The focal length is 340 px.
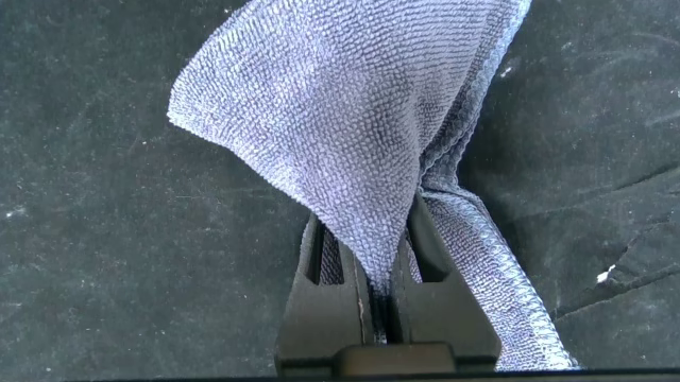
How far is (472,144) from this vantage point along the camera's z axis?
115 mm

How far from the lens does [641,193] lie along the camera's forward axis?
0.127 meters

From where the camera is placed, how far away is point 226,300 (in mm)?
130

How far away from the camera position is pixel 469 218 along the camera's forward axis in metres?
0.106

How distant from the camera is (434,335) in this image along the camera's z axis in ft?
0.220

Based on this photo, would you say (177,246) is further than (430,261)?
Yes

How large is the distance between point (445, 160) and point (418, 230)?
0.030m

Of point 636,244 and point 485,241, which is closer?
point 485,241

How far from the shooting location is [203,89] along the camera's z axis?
0.277 feet

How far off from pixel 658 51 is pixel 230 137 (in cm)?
13.4

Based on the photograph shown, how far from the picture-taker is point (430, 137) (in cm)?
9.6

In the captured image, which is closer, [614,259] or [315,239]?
[315,239]

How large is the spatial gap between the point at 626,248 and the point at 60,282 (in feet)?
0.709

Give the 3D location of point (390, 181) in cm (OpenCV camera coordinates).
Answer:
(1.4, -0.2, 8.3)

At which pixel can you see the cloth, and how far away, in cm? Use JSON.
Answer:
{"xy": [351, 117], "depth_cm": 8.0}

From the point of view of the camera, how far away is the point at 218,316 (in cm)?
13.2

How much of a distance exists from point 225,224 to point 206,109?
45mm

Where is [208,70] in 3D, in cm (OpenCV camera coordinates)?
(-3.0, -2.9, 8.3)
